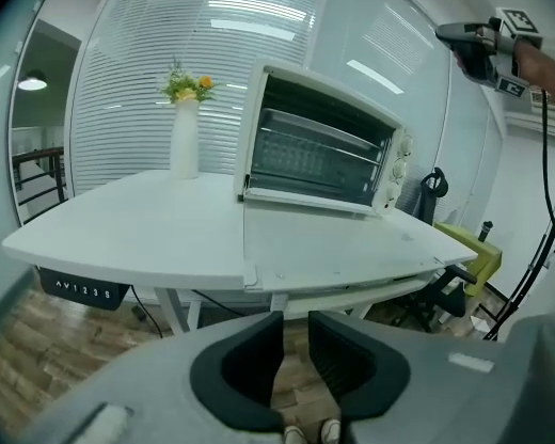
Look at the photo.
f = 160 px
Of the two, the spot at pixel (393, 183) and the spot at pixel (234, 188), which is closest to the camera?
The spot at pixel (234, 188)
